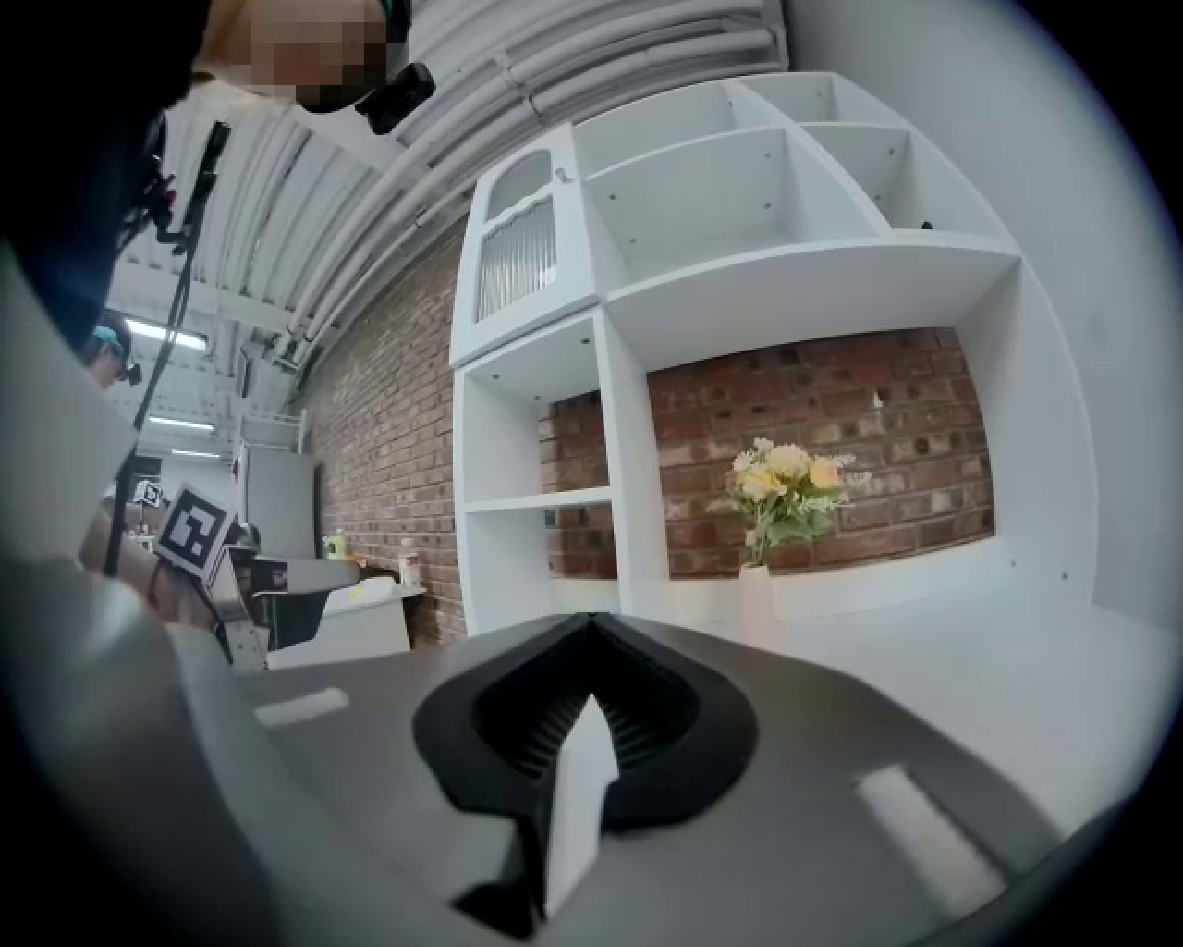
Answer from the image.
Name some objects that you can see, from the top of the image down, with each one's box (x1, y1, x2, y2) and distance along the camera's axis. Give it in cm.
yellow flower bouquet: [712, 438, 869, 566], 31.8 cm
white bottle: [397, 536, 421, 588], 85.7 cm
pink vase: [738, 566, 776, 649], 33.4 cm
white desk: [268, 577, 423, 670], 66.8 cm

